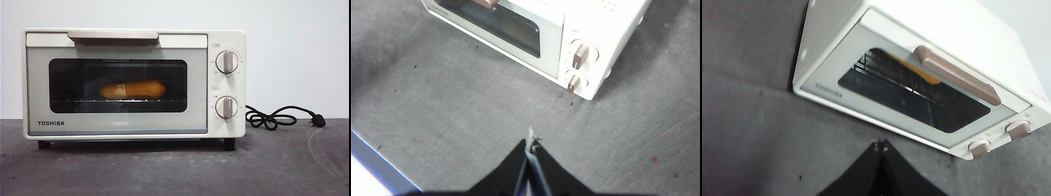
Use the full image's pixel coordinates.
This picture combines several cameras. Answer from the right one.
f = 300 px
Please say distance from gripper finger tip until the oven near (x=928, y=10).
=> 0.276 meters
